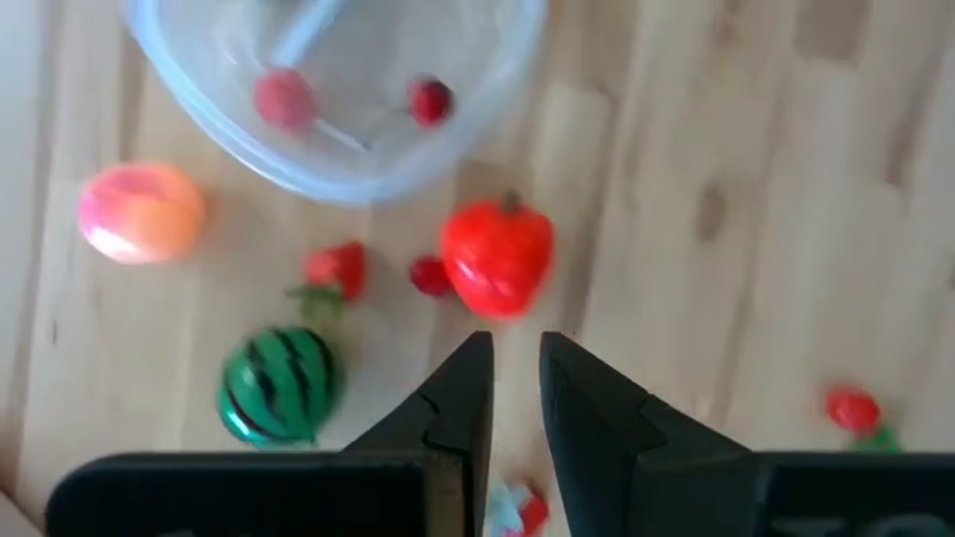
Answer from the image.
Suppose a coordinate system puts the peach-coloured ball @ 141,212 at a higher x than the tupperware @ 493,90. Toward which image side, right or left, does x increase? Left
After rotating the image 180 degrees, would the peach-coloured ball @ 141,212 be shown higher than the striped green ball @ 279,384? No
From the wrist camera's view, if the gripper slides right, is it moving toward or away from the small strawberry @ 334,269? Away from
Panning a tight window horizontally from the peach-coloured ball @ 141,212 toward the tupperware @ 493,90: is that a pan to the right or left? Right
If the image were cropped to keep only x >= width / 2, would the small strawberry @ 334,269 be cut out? Yes
